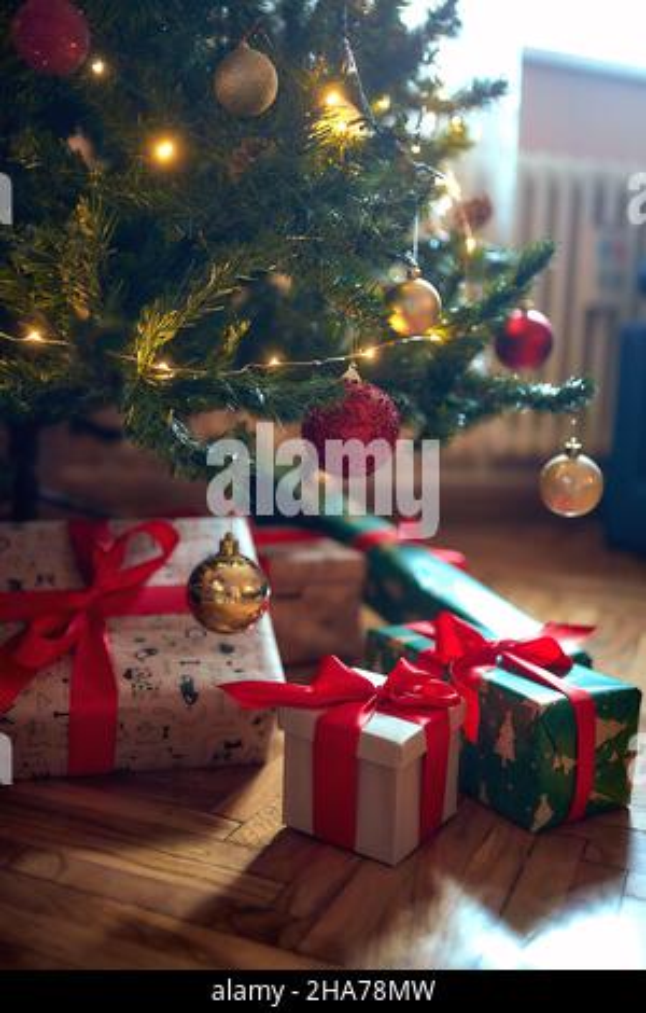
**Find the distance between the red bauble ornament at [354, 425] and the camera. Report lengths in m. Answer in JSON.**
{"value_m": 1.26}

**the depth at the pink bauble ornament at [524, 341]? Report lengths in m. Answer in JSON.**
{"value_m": 1.48}

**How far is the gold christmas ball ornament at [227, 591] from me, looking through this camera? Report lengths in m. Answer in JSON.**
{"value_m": 1.26}

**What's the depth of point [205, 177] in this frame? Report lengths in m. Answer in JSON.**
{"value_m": 1.30}

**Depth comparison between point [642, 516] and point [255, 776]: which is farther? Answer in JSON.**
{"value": "point [642, 516]"}

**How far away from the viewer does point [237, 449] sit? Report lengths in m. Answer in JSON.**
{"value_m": 1.25}

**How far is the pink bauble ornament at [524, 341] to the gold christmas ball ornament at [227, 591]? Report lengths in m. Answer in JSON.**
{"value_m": 0.41}

